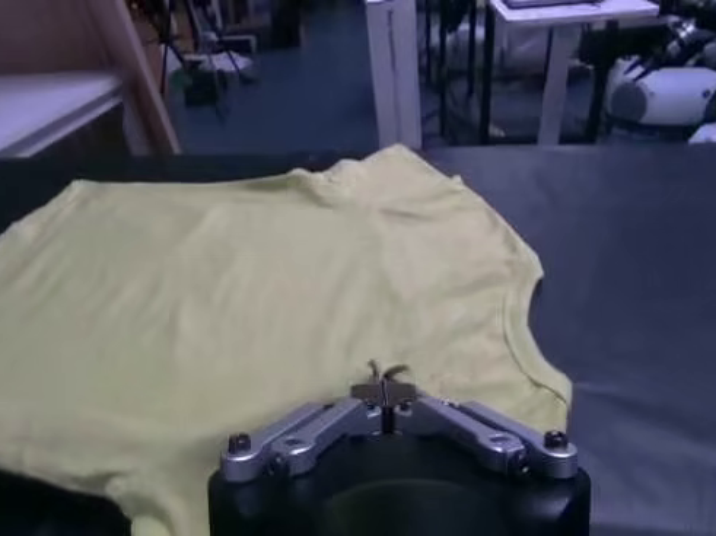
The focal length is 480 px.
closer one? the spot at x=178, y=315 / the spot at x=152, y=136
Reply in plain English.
The nearer to the camera, of the spot at x=178, y=315 and the spot at x=152, y=136, is the spot at x=178, y=315.

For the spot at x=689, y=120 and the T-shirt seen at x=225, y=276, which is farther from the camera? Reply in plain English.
Between the spot at x=689, y=120 and the T-shirt seen at x=225, y=276, the more distant from the lens is the spot at x=689, y=120.

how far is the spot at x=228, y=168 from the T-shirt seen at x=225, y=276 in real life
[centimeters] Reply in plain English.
Taking depth into account, the T-shirt seen at x=225, y=276 and the spot at x=228, y=168 are 25.4 cm apart.

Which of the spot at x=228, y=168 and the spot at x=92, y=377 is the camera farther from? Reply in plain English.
Between the spot at x=228, y=168 and the spot at x=92, y=377, the more distant from the lens is the spot at x=228, y=168.

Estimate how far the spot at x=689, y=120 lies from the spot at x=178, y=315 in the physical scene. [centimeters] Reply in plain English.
A straight line from the spot at x=178, y=315 to the spot at x=689, y=120 would be 289.7 cm long.

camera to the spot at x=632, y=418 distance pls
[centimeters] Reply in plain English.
The spot at x=632, y=418 is at a depth of 29.2 cm.

